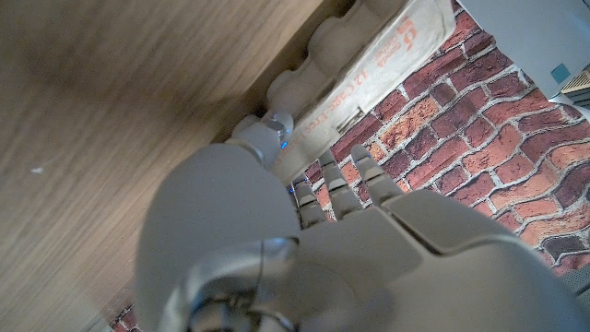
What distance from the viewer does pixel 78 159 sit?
0.267ft

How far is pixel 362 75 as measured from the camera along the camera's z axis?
0.429ft

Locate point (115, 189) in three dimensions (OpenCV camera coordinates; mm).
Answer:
(-100, 10, 118)

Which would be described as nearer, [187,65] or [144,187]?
[187,65]

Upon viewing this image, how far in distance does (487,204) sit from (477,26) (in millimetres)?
471

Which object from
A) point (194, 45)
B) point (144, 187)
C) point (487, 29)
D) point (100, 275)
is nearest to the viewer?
point (194, 45)

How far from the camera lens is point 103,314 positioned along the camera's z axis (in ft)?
1.623

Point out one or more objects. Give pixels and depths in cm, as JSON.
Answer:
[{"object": "carton", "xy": [370, 68], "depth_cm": 13.0}]

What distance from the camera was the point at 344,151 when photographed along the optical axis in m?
0.658

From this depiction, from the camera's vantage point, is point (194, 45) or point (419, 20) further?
point (419, 20)

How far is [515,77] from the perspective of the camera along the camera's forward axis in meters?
0.558

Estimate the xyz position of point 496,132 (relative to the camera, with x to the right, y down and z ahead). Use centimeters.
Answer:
(60.1, -10.5, 59.8)

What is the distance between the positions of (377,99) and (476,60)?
66.9 centimetres

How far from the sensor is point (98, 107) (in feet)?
0.231

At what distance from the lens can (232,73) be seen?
0.381 feet

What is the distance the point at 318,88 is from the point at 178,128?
9.8cm

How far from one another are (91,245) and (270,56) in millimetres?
180

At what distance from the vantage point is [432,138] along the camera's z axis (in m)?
0.622
